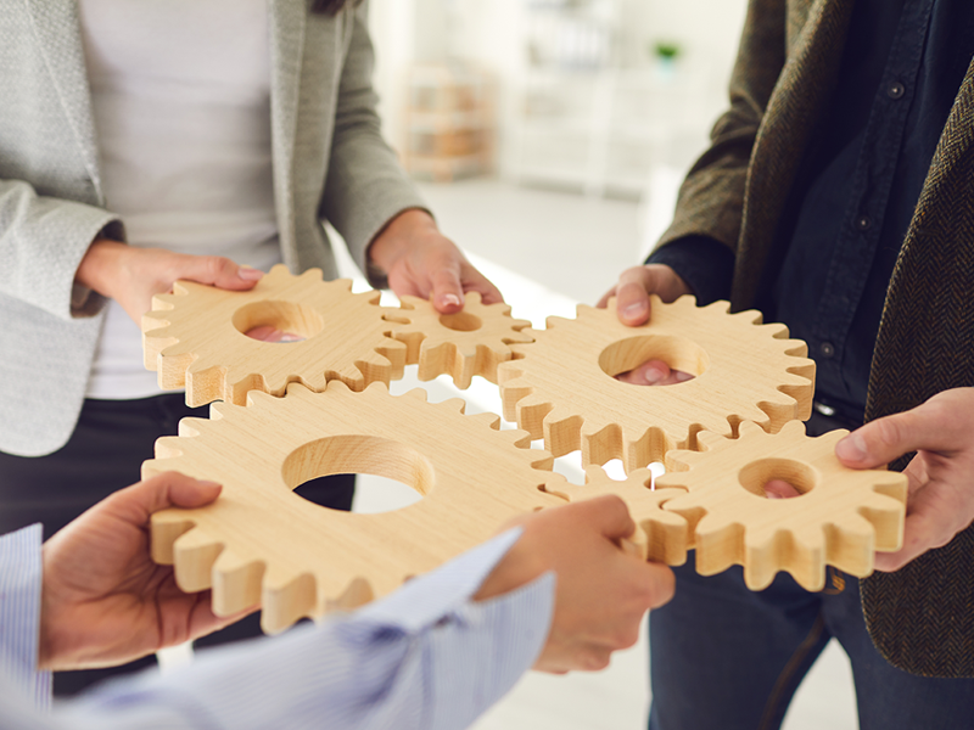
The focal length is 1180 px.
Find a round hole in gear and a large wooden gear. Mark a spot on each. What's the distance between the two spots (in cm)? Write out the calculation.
Round hole in gear: at (367, 462), depth ≈ 67.8 cm
Large wooden gear: at (322, 538), depth ≈ 57.3 cm
Gap across the image ≈ 3.0 cm
Depth gap = 67.8 - 57.3 = 10.5 cm
Total distance = √(gap across the image² + depth gap²) = √(3.0² + 10.5²) = 10.9 cm
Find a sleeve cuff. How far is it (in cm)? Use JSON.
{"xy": [699, 265], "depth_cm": 90.9}
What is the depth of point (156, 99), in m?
0.862
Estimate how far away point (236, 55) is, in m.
0.871
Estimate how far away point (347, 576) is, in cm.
55.1
